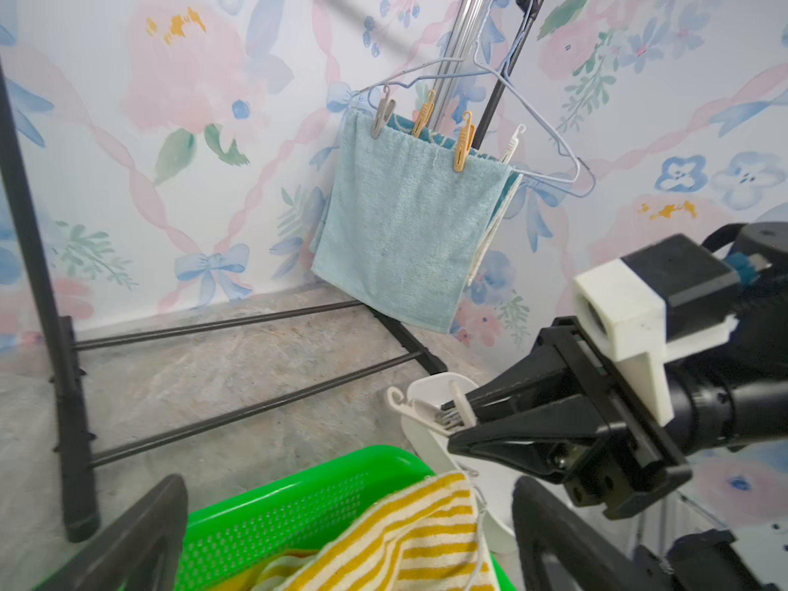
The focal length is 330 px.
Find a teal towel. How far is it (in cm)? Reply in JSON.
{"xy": [413, 214], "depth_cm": 55.7}
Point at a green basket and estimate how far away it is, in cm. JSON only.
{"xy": [299, 511], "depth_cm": 33.2}
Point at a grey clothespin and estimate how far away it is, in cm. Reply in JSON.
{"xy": [387, 103], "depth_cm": 53.3}
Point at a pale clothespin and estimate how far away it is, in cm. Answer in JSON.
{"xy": [466, 136], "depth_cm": 47.1}
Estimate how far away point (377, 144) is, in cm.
56.1
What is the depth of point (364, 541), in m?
0.297
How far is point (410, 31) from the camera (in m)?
0.672
